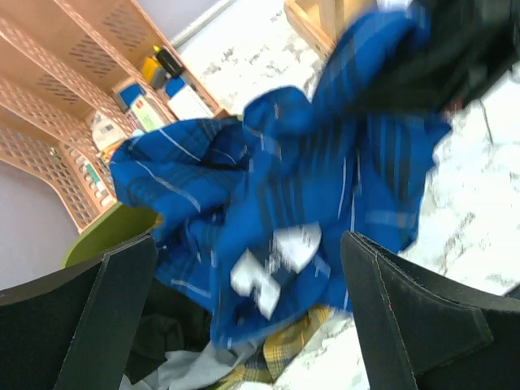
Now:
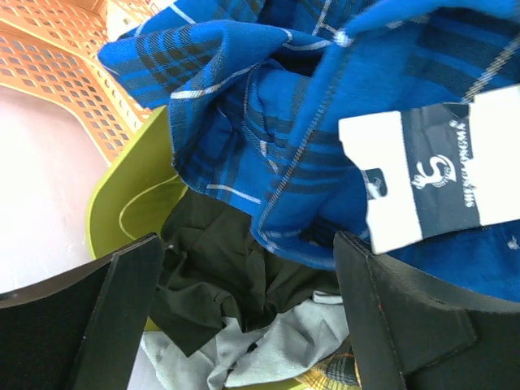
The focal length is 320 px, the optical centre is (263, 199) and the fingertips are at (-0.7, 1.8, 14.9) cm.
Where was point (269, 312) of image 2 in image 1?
[204, 339]
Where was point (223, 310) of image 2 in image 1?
[166, 344]
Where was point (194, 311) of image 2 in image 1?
[143, 343]
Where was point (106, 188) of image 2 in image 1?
[77, 249]
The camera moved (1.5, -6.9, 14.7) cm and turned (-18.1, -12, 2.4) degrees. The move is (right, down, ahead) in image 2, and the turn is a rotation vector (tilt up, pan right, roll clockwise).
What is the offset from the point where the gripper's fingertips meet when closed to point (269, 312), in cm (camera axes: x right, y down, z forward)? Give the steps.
In image 1: (204, 339)
Lens distortion: small
Without the rotation = (204, 339) rotated by (18.1, 12, -2.4) degrees = (277, 229)
Parallax in y = 229 − 312 = -83 px
Pixels from centre = 229 − 199 = 30 px
Depth = (focal length × move down − pixels from centre × move ahead) ÷ parallax = (320 × (-6.9) − 30 × 14.7) ÷ (-83) = (-2208 − 441) ÷ (-83) = -2649 ÷ (-83) = 31.9 cm
Right of the camera = (x − centre x) × depth ÷ focal length = (269 − 263) × 31.9 ÷ 320 = 0.6 cm
Down from the camera = (y − centre y) × depth ÷ focal length = (312 − 199) × 31.9 ÷ 320 = 11.3 cm
Offset = (right, down, depth) − fingertips = (0.6, 11.3, 31.9) − (-0.7, 1.8, 14.9) = (1.3, 9.5, 17.0) cm
Is that point where the fingertips would close? no
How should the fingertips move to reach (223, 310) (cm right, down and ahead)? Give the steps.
In image 1: (166, 344)
Lens distortion: small
Without the rotation = (166, 344) rotated by (18.1, 12, -2.4) degrees = (245, 233)
Parallax in y = 233 − 310 = -77 px
Pixels from centre = 233 − 199 = 34 px
Depth = (focal length × move down − pixels from centre × move ahead) ÷ parallax = (320 × (-6.9) − 34 × 14.7) ÷ (-77) = (-2208 − 499.8) ÷ (-77) = -2707.8 ÷ (-77) = 35.2 cm
Right of the camera = (x − centre x) × depth ÷ focal length = (223 − 263) × 35.2 ÷ 320 = -4.4 cm
Down from the camera = (y − centre y) × depth ÷ focal length = (310 − 199) × 35.2 ÷ 320 = 12.2 cm
Offset = (right, down, depth) − fingertips = (-4.4, 12.2, 35.2) − (-0.7, 1.8, 14.9) = (-3.7, 10.4, 20.3) cm
Is that point where the fingertips would close? no
